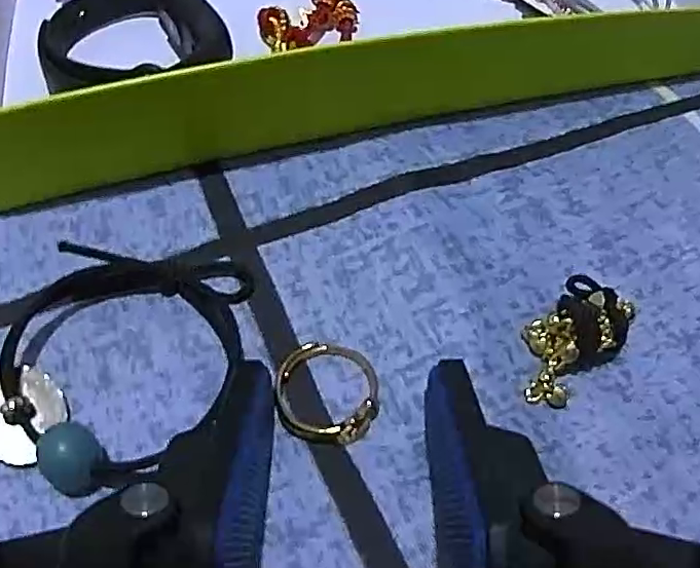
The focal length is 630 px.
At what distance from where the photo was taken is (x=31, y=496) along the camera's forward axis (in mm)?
110

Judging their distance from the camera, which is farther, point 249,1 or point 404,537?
point 249,1

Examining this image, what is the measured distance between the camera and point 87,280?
5.43 inches

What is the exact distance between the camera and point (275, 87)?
0.478ft

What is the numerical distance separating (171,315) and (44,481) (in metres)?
0.046

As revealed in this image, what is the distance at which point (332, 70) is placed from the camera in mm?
147

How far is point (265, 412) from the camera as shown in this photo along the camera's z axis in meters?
0.111

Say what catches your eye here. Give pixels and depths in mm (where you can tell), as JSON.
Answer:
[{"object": "blue mat", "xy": [562, 230], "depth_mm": 156}, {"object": "gold ring", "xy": [328, 407]}, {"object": "green box", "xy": [357, 97], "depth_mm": 157}]

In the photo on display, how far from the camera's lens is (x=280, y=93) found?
0.483 ft

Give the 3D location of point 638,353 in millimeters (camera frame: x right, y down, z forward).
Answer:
(68, 18, 138)

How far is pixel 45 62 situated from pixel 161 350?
9.6cm

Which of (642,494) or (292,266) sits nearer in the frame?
(642,494)

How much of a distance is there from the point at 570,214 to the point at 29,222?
141 millimetres

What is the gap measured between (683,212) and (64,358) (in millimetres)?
166

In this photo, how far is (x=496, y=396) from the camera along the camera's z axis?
0.426 ft

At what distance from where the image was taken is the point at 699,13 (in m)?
0.175

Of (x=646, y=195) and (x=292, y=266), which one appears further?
(x=646, y=195)

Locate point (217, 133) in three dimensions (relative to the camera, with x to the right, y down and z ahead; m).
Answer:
(-0.033, -0.037, 0.151)
